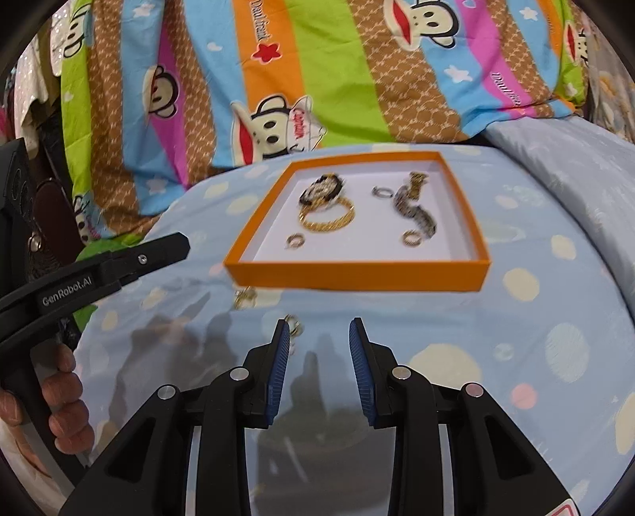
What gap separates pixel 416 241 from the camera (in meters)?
0.208

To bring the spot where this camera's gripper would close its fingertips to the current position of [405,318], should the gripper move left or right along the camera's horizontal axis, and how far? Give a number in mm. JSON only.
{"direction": "right", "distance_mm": 59}

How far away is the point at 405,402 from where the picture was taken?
64mm

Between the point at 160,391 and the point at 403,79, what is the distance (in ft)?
1.914

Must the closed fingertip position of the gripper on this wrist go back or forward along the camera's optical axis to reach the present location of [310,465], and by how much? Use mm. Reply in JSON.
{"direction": "back", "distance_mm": 23}

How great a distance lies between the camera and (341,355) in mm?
154

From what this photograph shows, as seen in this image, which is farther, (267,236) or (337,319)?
(267,236)

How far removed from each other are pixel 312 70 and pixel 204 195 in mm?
356

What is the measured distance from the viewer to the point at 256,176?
0.405 meters

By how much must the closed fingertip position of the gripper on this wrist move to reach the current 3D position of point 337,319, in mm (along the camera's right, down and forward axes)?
(12, 1, 44)

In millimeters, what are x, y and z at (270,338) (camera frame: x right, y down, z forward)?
(-36, 53, 176)

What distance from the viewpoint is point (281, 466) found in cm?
10.8

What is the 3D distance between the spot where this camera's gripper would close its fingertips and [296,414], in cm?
5.6

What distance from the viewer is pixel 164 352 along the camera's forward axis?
0.186 meters

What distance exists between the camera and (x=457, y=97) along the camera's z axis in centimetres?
35.6

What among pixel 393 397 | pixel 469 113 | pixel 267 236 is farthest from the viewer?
pixel 469 113

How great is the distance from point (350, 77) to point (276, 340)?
52.6 cm

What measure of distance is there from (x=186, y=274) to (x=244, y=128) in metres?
0.386

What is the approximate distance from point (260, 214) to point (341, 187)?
10.0cm

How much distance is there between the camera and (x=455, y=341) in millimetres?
138

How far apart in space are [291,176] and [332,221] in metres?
0.118

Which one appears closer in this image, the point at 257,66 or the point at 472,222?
the point at 472,222

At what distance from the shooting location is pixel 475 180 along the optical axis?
0.260 m

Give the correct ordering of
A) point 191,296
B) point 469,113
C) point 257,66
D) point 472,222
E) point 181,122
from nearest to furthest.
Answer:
point 472,222, point 191,296, point 469,113, point 257,66, point 181,122

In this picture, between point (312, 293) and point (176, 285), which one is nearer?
point (312, 293)

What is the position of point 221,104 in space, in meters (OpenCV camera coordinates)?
(-0.232, -0.387, 0.460)

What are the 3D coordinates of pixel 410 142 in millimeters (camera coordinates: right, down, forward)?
(171, -231, 391)
